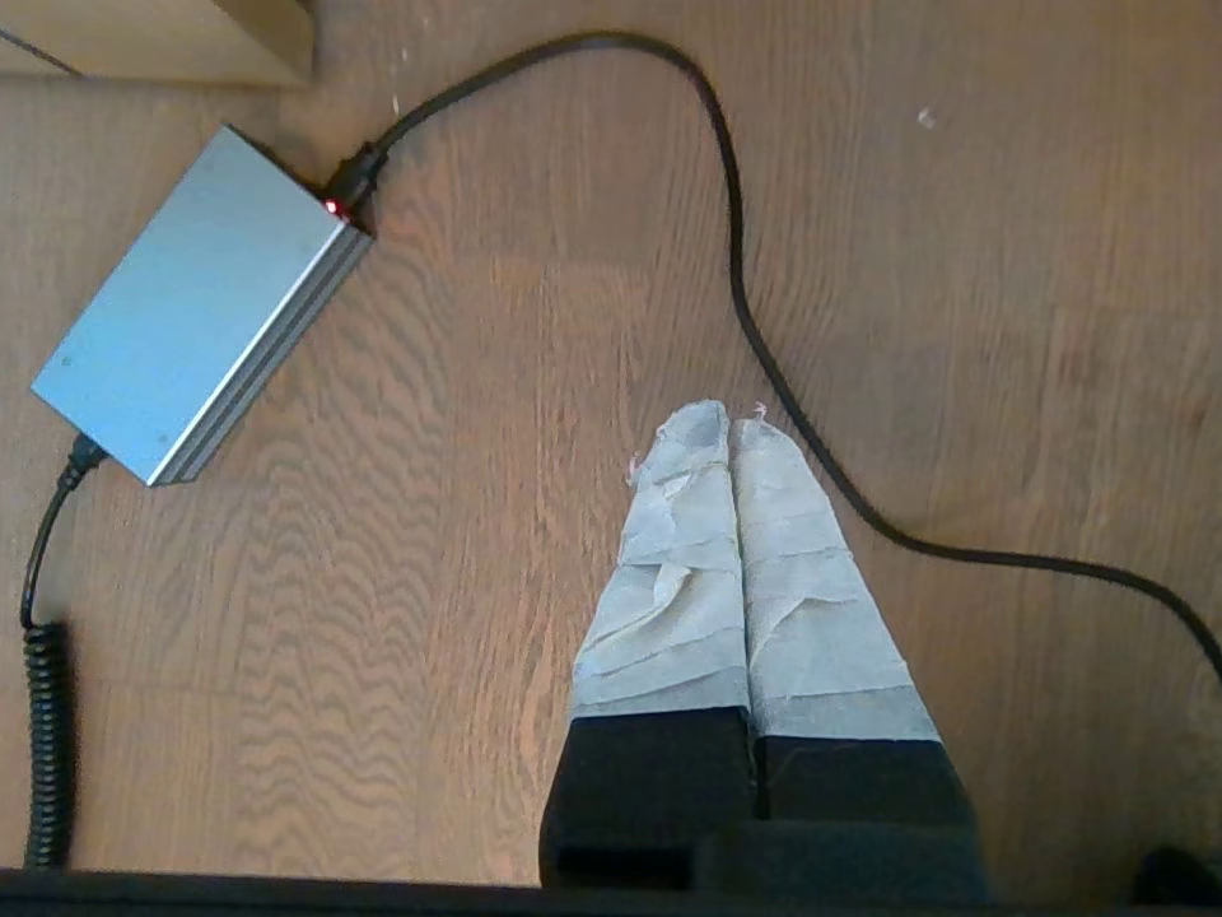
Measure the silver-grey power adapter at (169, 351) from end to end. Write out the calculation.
Physical size ≈ 21.8 cm
Edge pixels: (100, 445), (297, 181)
Size in pixels = √((297 - 100)² + (445 - 181)²) = 329 px
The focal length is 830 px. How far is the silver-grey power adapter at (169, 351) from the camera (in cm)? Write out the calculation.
Depth = focal length · physical size / size in pixels = 830 · 21.8 / 329 = 55.0 cm
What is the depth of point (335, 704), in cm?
59.9
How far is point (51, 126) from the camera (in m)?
0.583
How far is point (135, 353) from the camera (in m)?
0.532
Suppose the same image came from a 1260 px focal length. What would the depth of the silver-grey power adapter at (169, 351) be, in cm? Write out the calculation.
Depth = focal length · physical size / size in pixels = 1260 · 21.8 / 329 = 83.5 cm
